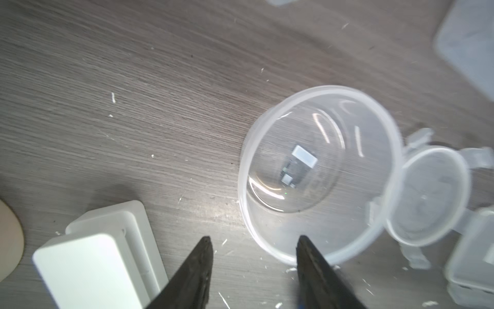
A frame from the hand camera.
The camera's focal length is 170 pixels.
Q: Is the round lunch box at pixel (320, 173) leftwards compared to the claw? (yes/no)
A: no
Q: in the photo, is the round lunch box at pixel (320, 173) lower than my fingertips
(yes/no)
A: no
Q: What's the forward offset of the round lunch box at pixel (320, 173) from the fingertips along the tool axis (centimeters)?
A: 13.4 centimeters
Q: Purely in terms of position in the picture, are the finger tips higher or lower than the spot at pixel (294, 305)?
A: higher
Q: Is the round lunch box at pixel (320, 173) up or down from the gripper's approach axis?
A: down
